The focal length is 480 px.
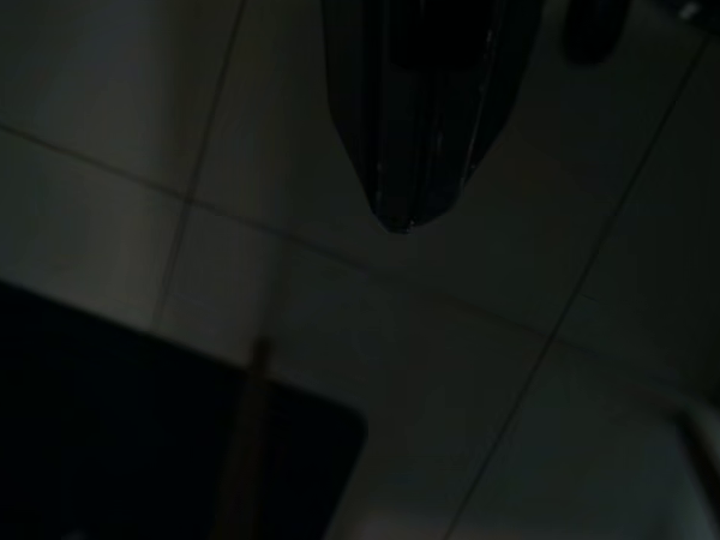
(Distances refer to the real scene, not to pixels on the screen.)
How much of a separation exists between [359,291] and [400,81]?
26.41 inches

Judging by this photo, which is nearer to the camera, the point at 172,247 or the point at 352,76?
the point at 352,76

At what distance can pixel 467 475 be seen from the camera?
0.809 m

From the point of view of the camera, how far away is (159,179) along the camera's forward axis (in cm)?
72.9

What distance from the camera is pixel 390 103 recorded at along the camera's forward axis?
72 millimetres

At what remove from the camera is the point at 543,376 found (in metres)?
0.748

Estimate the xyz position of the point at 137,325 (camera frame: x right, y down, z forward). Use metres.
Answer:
(-0.371, 0.093, 0.795)

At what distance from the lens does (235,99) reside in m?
0.687

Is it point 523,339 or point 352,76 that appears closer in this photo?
point 352,76

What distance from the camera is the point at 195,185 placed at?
0.722 meters

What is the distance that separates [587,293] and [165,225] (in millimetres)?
654

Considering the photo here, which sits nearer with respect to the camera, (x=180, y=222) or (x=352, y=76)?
(x=352, y=76)

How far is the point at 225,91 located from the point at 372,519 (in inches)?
29.72

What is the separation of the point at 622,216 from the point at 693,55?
0.220 m

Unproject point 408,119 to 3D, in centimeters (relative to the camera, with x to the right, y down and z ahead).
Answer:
(0.7, -2.3, 7.3)

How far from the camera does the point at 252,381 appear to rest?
0.699m

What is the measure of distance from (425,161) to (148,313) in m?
0.800

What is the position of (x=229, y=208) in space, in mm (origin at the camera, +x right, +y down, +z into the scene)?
(-196, -93, 723)

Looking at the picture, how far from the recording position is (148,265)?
76.5 cm

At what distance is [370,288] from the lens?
0.736 meters
